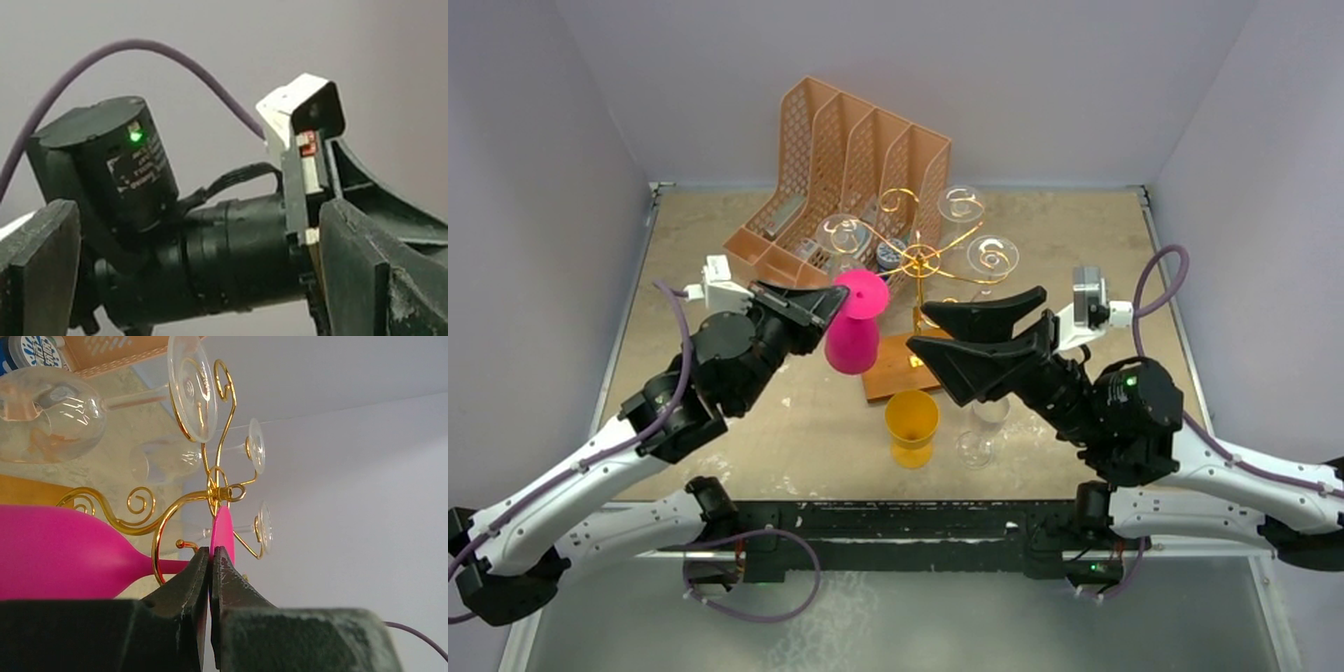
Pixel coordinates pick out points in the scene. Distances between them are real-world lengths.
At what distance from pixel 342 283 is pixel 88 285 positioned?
245 mm

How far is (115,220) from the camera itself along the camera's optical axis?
1.050 feet

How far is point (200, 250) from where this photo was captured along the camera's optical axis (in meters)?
0.325

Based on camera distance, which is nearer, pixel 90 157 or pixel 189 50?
pixel 90 157

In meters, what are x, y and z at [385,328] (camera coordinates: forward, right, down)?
(0.098, 0.024, 0.024)

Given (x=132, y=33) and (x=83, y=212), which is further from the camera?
(x=132, y=33)

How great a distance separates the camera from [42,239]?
11.6 centimetres

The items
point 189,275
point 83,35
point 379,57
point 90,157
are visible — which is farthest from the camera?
point 379,57

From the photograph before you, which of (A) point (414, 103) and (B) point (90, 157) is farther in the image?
(A) point (414, 103)

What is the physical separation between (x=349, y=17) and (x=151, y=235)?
554 millimetres

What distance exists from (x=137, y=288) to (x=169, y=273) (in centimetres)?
1.9

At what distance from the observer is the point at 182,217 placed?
0.338 meters

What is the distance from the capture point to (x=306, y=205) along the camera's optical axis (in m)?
0.312

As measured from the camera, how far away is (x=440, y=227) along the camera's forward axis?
12.27 inches

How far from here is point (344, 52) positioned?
0.812m

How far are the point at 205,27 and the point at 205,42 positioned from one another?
0.057 ft

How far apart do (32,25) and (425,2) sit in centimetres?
48.6

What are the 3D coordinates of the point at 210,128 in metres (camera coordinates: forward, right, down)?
(0.799, -0.017, -0.049)

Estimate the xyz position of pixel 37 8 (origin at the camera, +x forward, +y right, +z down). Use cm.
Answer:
(72.4, -21.2, -18.0)

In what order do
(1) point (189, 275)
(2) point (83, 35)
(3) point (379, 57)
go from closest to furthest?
(1) point (189, 275)
(2) point (83, 35)
(3) point (379, 57)

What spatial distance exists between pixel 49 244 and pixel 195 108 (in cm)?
67.7

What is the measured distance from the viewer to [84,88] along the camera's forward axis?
756mm

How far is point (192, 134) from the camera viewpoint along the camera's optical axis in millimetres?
796
